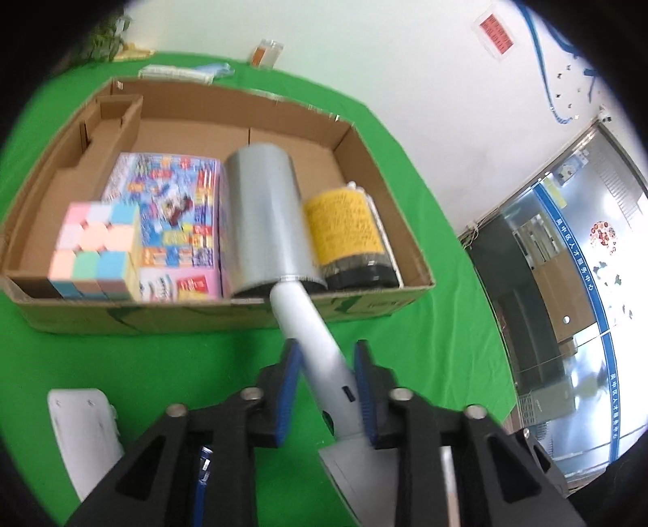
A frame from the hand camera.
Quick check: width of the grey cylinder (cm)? about 6.7 cm
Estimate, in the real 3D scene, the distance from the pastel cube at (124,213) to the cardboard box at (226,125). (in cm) about 30.7 cm
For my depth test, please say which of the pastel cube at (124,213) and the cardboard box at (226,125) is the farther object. the cardboard box
